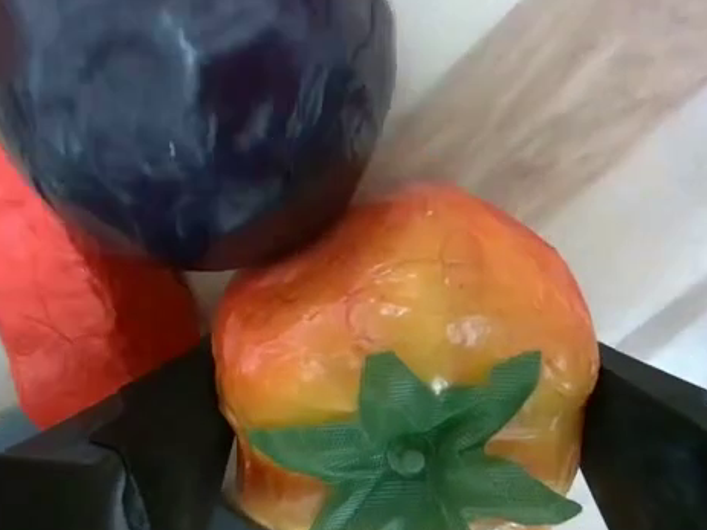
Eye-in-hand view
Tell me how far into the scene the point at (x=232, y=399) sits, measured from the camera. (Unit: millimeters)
Around 77 millimeters.
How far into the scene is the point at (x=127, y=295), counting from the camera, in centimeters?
Around 10.5 centimeters.
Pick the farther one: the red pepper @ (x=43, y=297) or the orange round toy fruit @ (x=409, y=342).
The red pepper.
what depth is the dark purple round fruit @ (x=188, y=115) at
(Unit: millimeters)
Around 59 millimeters.
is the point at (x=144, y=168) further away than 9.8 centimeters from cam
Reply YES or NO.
NO.
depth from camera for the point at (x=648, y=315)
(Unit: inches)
Around 5.5 inches.
